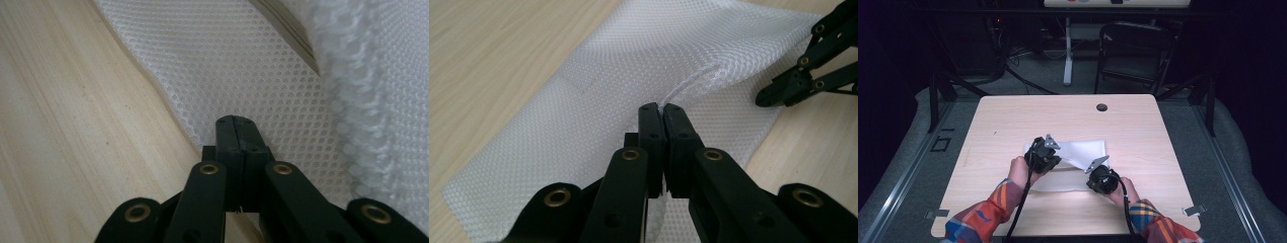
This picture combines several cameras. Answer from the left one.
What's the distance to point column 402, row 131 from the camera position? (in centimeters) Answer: It's 10.1 cm away.
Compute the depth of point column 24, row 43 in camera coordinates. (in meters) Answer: Around 0.127 m.
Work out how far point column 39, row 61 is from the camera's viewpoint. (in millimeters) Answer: Its depth is about 125 mm.
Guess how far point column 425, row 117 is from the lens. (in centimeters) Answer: Around 10.6 cm.
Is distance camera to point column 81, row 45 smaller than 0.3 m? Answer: yes
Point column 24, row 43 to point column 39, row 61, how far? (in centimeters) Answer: Close to 1.5 cm.
